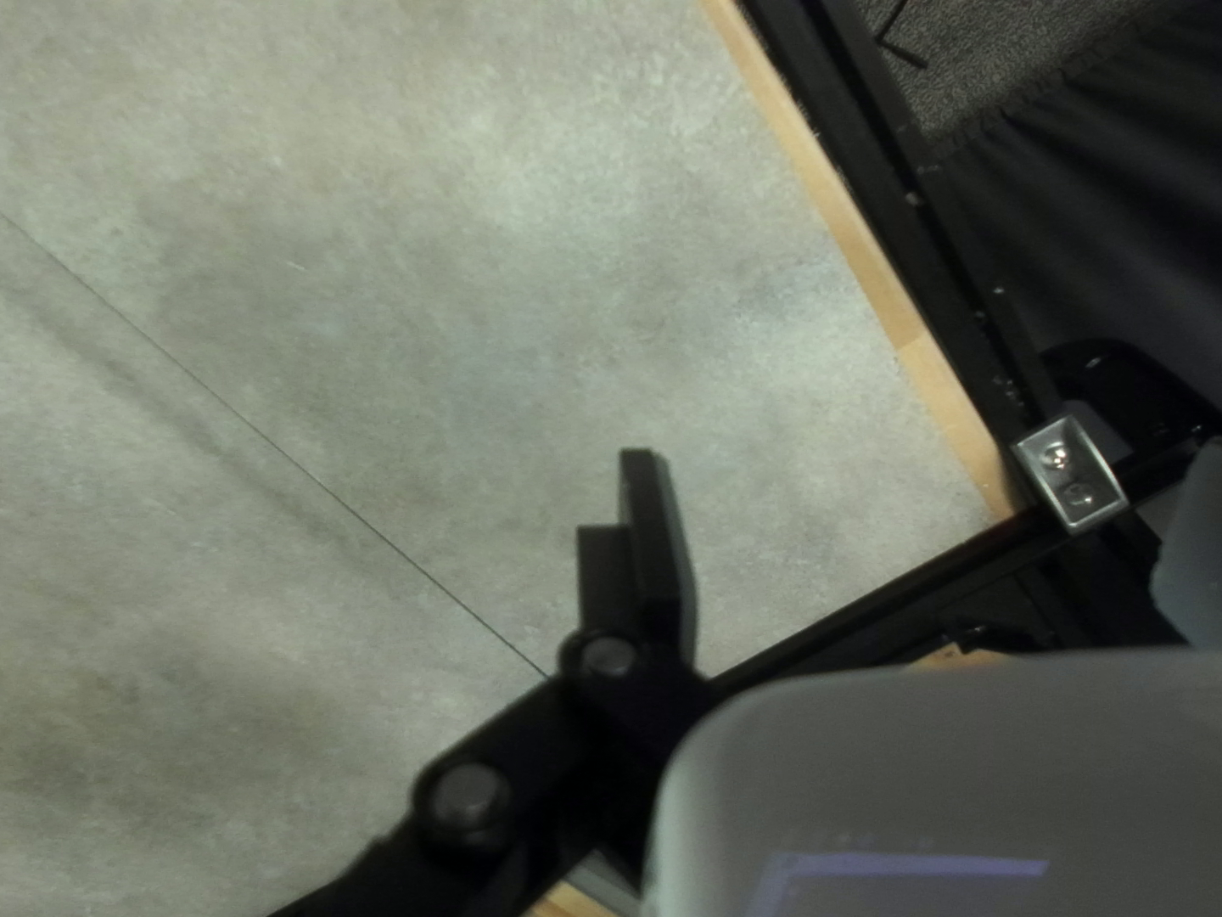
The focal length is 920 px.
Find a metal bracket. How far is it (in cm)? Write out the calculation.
Position in the image: (1067, 469)
Edge pixels: (1039, 427), (1102, 520)
Size in the image = sqrt((1102 - 1039)^2 + (520 - 427)^2) = 112 px
Physical size ≈ 3.4 cm
Distance from the camera = focal length * physical size / size in the image = 920 * 3.4 / 112 = 27.9 cm
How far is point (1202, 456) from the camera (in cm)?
14.5
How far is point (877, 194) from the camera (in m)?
0.24
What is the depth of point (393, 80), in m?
0.22
